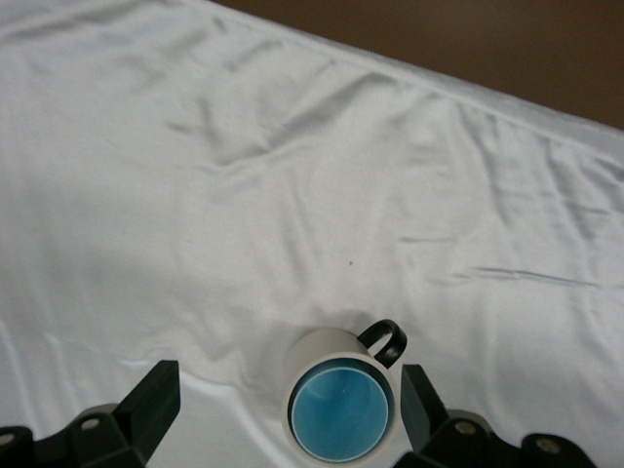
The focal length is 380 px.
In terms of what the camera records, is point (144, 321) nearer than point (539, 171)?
Yes

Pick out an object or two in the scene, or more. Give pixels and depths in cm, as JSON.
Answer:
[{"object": "white mug", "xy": [329, 352], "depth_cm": 29.8}]

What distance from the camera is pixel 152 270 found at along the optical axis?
0.358 meters

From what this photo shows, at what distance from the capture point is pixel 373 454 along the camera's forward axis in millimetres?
286

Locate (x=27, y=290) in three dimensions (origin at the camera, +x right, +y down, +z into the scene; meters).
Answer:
(-0.267, 0.048, 0.348)

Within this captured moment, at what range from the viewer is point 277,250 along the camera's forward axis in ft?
1.207

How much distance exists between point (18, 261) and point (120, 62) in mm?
207

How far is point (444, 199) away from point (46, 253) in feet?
1.266

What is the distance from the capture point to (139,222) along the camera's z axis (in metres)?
0.355

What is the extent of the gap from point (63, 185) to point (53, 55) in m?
0.119

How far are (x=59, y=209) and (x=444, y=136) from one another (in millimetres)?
376

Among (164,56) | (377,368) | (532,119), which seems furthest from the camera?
(532,119)

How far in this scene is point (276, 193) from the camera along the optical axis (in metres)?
0.365

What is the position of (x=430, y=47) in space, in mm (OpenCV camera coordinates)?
(115, -191, 375)

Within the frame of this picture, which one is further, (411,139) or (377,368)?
(411,139)

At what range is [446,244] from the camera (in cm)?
38.4

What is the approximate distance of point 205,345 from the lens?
0.365 meters

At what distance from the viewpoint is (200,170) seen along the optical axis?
1.175 feet
